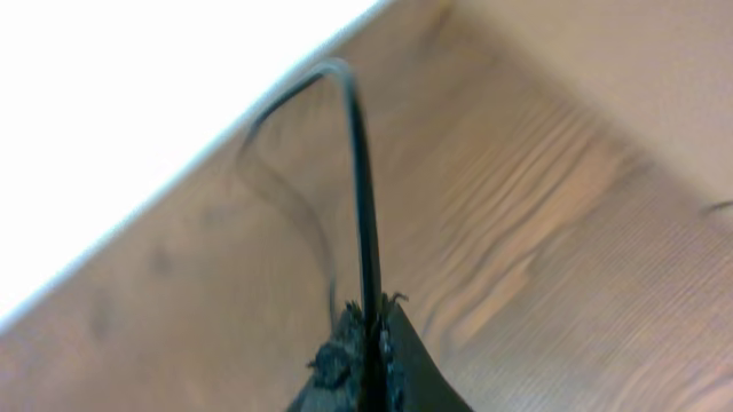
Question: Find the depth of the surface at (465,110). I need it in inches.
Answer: Depth: 16.0 in.

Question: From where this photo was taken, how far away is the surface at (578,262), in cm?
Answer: I'd estimate 35.6 cm.

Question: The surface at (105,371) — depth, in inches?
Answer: Roughly 15.4 in from the viewpoint.

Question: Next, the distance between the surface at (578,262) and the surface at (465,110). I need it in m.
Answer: It comes to 0.192 m.

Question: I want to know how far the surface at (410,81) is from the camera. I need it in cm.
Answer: Depth: 42.3 cm.

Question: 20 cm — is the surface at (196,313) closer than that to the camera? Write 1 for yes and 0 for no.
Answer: 0

